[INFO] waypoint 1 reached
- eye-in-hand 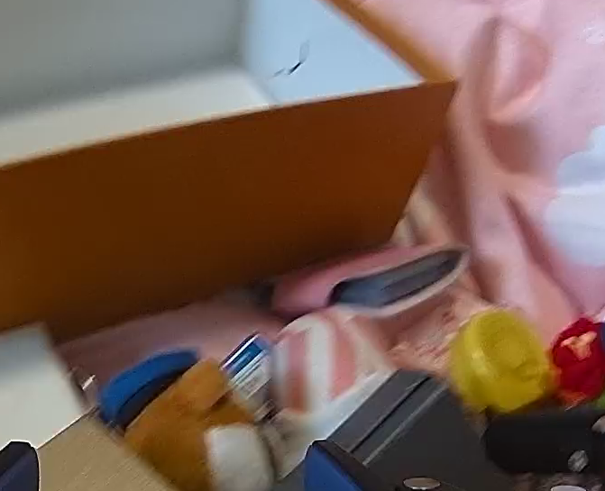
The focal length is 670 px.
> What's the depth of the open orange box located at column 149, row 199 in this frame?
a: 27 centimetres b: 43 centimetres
a: 27 centimetres
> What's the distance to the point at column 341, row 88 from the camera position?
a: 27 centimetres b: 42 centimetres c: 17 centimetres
b: 42 centimetres
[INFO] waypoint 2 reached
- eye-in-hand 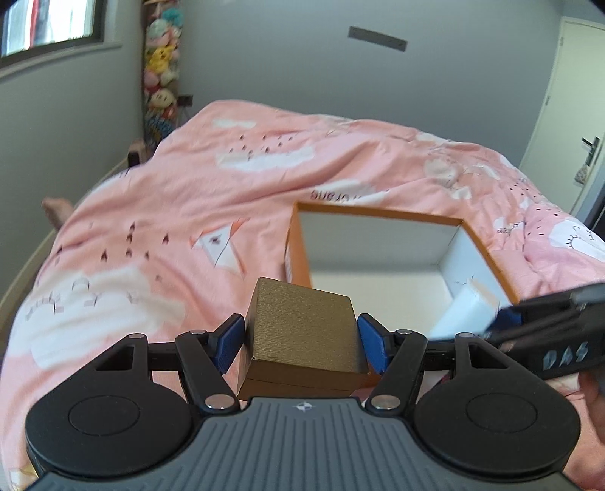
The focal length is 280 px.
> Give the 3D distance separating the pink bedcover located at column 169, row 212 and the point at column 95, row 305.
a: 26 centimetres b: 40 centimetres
a: 26 centimetres
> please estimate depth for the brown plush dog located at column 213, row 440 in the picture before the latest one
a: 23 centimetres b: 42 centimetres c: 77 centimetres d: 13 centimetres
a: 23 centimetres
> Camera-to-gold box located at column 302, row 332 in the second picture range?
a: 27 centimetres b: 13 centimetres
b: 13 centimetres
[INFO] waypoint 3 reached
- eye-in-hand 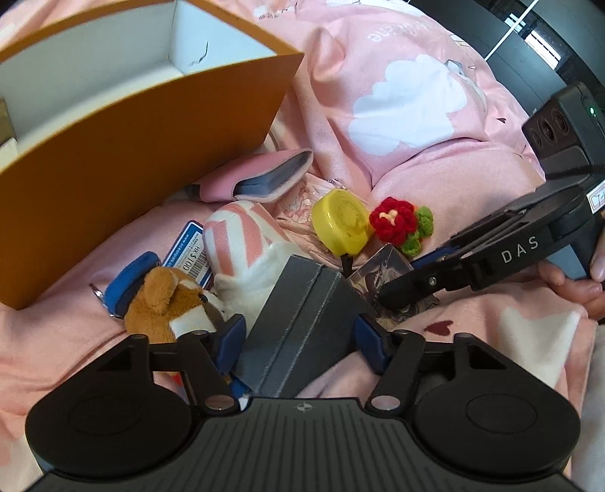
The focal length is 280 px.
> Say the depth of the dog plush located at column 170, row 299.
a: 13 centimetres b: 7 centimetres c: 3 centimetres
a: 13 centimetres
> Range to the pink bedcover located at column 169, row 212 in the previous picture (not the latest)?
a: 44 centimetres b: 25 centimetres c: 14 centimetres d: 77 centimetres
a: 44 centimetres
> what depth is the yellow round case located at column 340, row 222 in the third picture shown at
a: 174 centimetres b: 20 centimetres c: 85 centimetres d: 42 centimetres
b: 20 centimetres
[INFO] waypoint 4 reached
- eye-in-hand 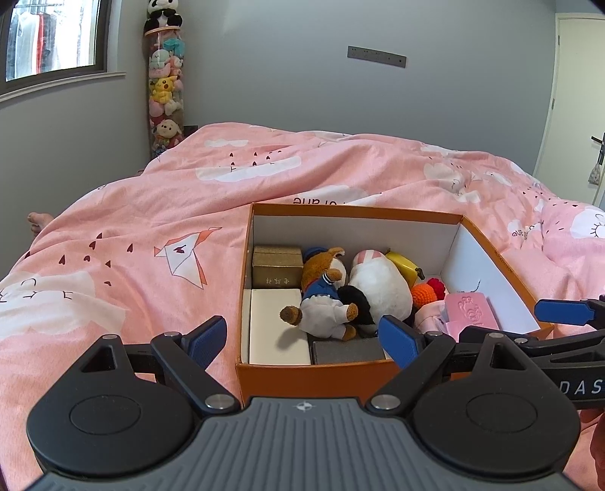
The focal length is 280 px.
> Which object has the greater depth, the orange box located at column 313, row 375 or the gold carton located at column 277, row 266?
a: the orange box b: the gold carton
b: the gold carton
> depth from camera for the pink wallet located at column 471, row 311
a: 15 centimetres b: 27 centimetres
b: 27 centimetres
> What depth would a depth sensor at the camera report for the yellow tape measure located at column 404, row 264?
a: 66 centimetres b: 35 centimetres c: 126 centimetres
b: 35 centimetres
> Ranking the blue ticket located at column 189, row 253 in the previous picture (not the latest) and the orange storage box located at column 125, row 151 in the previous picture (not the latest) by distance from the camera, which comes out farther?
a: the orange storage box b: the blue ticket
b: the blue ticket
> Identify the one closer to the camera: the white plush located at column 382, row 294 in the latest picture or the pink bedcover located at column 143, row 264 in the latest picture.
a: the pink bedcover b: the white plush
b: the white plush
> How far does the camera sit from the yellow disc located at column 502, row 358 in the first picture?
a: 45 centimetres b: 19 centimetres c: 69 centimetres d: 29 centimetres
d: 29 centimetres
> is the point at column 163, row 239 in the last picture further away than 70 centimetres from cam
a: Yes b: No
b: No
